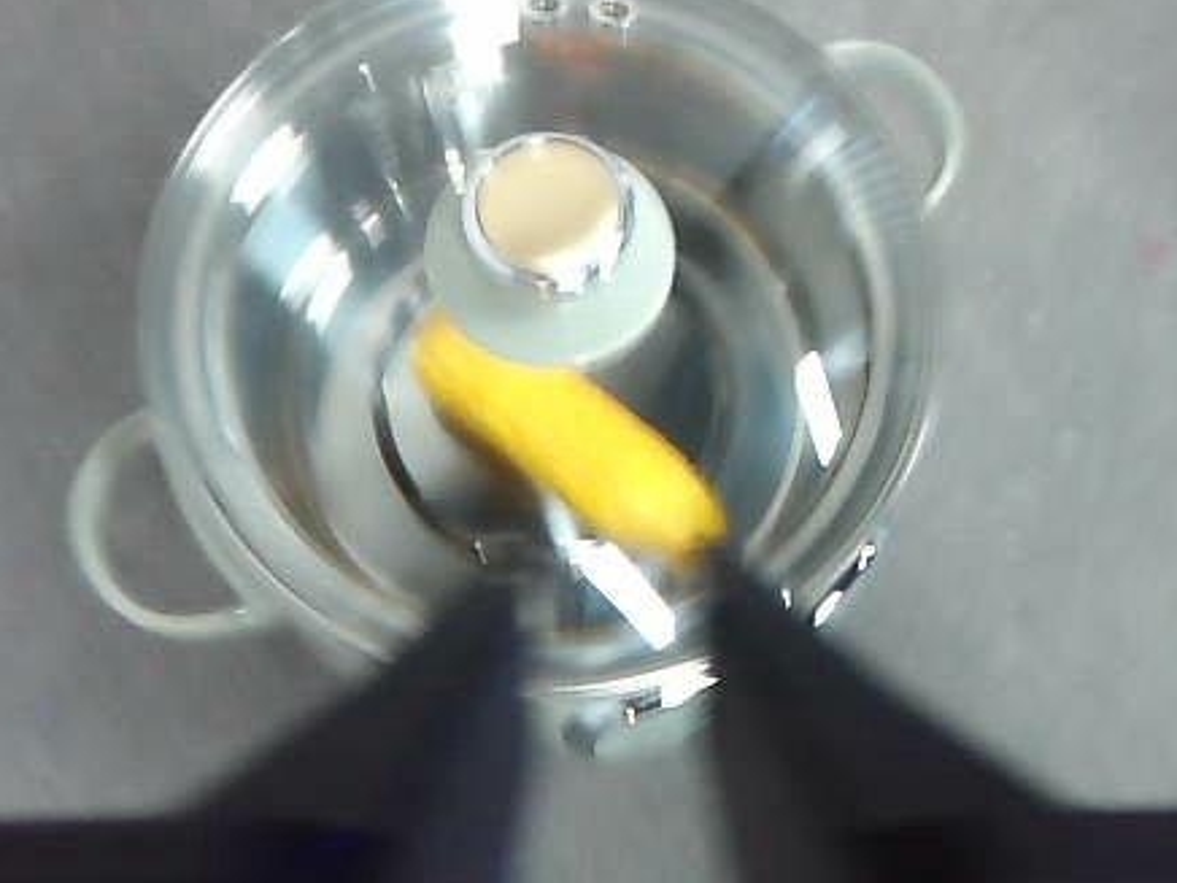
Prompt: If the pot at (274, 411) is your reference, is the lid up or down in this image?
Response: up

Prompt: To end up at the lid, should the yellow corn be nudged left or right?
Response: left

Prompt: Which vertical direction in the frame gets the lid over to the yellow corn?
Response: down

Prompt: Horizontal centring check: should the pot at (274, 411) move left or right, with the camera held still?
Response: right

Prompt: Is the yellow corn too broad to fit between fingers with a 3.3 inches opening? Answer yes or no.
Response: no

